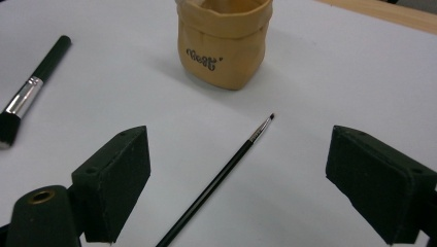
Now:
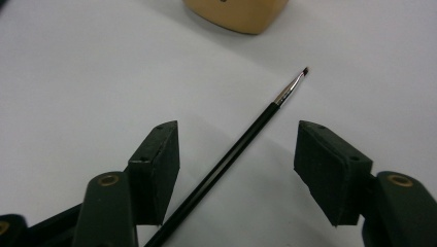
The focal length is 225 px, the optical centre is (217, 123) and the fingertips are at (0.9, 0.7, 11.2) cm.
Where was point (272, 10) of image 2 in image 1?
[247, 74]
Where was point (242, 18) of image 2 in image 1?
[226, 78]
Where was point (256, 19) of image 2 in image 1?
[235, 78]
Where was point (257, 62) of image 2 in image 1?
[237, 110]
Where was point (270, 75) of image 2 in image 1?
[247, 120]
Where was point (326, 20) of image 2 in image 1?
[289, 77]
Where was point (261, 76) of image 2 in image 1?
[240, 121]
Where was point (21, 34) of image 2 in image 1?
[65, 92]
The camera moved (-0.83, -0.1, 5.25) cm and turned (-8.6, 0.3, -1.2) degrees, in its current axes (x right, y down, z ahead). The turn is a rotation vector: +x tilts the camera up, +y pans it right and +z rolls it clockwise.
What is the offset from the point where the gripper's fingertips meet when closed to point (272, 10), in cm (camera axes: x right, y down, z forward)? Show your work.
Match in image 1: (247, 74)
Lens distortion: small
Corrected for the turn = (247, 74) rotated by (8.6, -0.3, 1.2) degrees = (249, 38)
Parallax in y = 38 − 10 = 28 px
Pixels from centre = 38 − 123 = -85 px
Depth = (focal length × move down − pixels from centre × move ahead) / parallax = (225 × (-0.1) − (-85) × 5.25) / 28 = (-22.5 − (-446.25)) / 28 = 423.75 / 28 = 15.1 cm
Right of the camera = (x − centre x) × depth / focal length = (272 − 217) × 15.1 / 225 = 3.7 cm
Down from the camera = (y − centre y) × depth / focal length = (10 − 123) × 15.1 / 225 = -7.6 cm
From the fingertips = (right, down, depth) − fingertips = (3.7, -7.6, 15.1) − (0.9, 0.7, 11.2) = (2.8, -8.3, 3.9) cm
If I closed now, would that point be between the fingertips? no
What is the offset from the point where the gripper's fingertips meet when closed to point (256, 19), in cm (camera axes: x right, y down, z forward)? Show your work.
Match in image 1: (235, 78)
Lens distortion: small, but there's too little parallax to triangulate reliably
Estimated depth ≈ 14.5 cm
Right of the camera = (x − centre x) × depth / focal length = (256 − 217) × 14.5 / 225 = 2.5 cm
Down from the camera = (y − centre y) × depth / focal length = (19 − 123) × 14.5 / 225 = -6.7 cm
From the fingertips = (right, down, depth) − fingertips = (2.5, -6.7, 14.5) − (0.9, 0.7, 11.2) = (1.6, -7.4, 3.3) cm
If I closed now, would that point be between the fingertips? no
